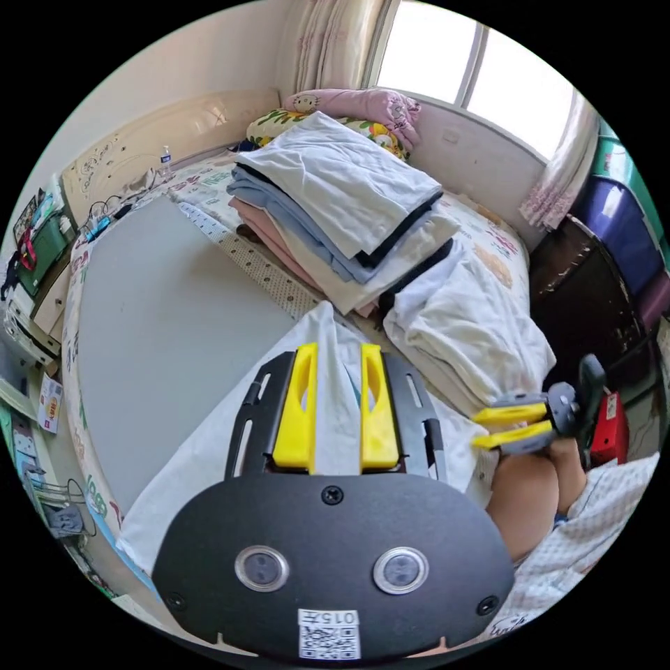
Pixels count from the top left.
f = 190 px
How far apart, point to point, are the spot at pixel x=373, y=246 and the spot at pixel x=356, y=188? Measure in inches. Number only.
4.4
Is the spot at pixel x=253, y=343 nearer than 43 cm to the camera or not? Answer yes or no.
Yes.
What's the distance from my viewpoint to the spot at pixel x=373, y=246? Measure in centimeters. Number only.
29.0
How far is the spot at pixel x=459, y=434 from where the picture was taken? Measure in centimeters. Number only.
25.2
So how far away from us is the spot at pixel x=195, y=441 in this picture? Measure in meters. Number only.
0.206
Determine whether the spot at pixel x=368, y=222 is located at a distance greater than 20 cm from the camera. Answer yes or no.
Yes.
